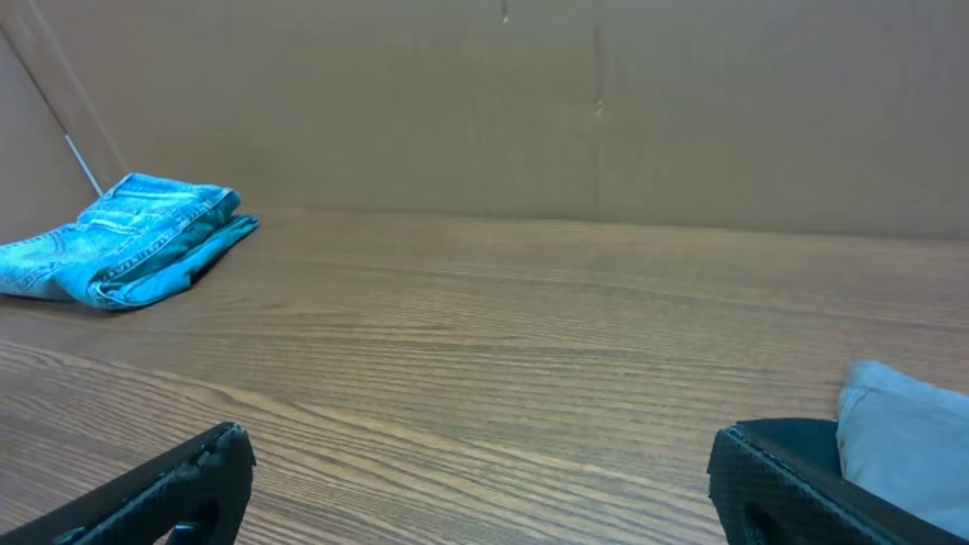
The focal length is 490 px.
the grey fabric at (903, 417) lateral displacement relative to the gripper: right: 0.234 m
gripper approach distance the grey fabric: 0.142 m
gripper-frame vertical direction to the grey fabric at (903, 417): down
